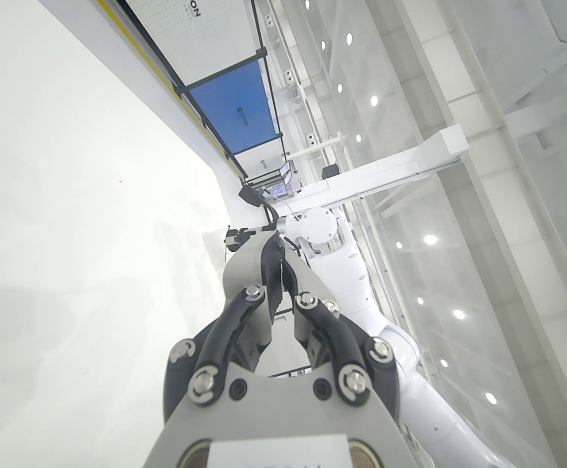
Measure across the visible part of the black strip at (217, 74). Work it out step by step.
Actual size ≈ 91.0 cm
Edge pixels: (182, 92), (266, 50)
Apparent size = √((266 - 182)² + (92 - 50)²) = 94 px
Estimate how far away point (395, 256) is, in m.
4.38
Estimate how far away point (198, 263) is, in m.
0.41
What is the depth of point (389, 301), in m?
4.61
